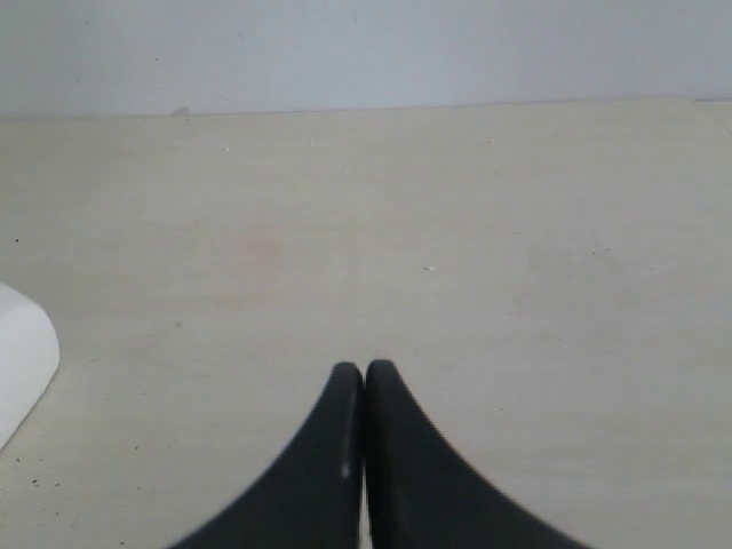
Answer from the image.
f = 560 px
Query: Could you check which is nearer to the camera, the point at (x=532, y=410) or the point at (x=416, y=251)? Reply in plain English.
Result: Should be the point at (x=532, y=410).
Query: Is the point at (x=159, y=391) in excess of 20 centimetres from the lens? Return a boolean.
Result: true
Query: Tell me the distance between the point at (x=229, y=438) and the point at (x=368, y=152). Measure in centimeters. Reply in plain English.
Result: They're about 34.9 centimetres apart.
Query: For this image, is the camera closer to the point at (x=229, y=438) or not, when compared with the point at (x=368, y=152)? Return a boolean.
Result: true
Query: What depth would a depth sensor at the camera report for the point at (x=519, y=65)? Measure in centimeters. Reply in plain English.
Result: It's roughly 63.0 centimetres from the lens.
Query: Give the depth of the point at (x=629, y=174) relative to the camera. Measure in centimeters. Reply in plain English.
Result: Depth: 52.7 centimetres.
Query: Report the point-to-point distance between the point at (x=629, y=174) and the point at (x=416, y=251). Measure in centimeters. Reply in plain English.
Result: Around 23.1 centimetres.
